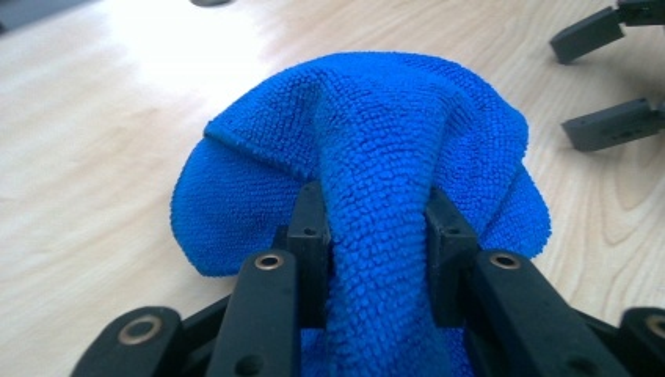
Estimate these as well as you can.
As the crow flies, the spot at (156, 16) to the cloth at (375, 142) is 32.4 centimetres.
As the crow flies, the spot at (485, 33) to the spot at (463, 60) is 4.8 centimetres.
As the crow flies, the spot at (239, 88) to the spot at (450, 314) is 22.5 centimetres.
